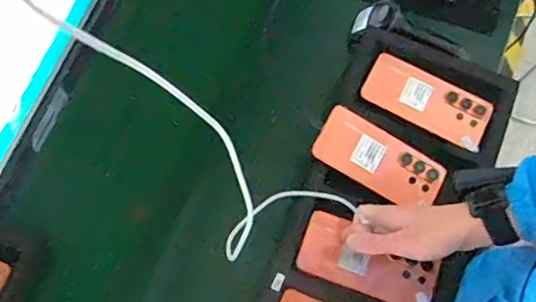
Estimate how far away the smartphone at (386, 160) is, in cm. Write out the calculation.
Opposite edges: (321, 127), (436, 195)
Real size across the view ~ 17.3 cm
Size in the image = sqrt((436 - 321)**2 + (195 - 127)**2) = 134 px
Focal length ~ 530 px
Depth = focal length * real size / size in the image = 530 * 17.3 / 134 = 68.4 cm
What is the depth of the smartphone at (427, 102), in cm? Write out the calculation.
Opposite edges: (368, 73), (485, 130)
Real size across the view ~ 17.6 cm
Size in the image = sqrt((485 - 368)**2 + (130 - 73)**2) = 130 px
Depth = focal length * real size / size in the image = 530 * 17.6 / 130 = 71.8 cm
